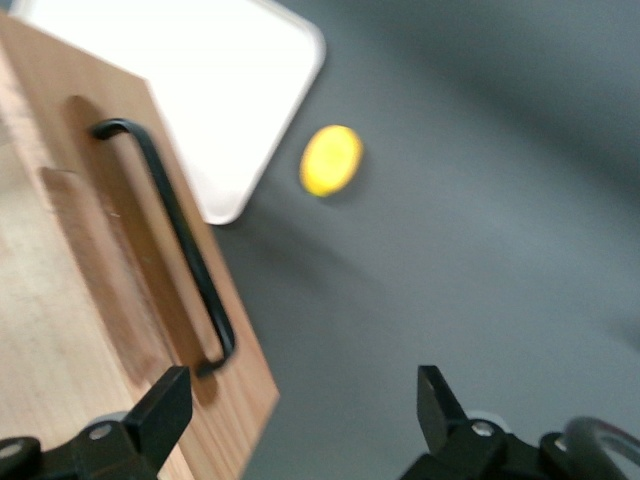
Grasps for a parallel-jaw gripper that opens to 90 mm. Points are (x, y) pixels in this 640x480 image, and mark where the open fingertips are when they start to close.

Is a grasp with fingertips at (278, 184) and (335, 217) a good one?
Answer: No

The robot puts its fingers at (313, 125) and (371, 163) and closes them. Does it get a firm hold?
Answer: Yes

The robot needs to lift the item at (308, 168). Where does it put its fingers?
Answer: [[304, 149], [359, 176]]

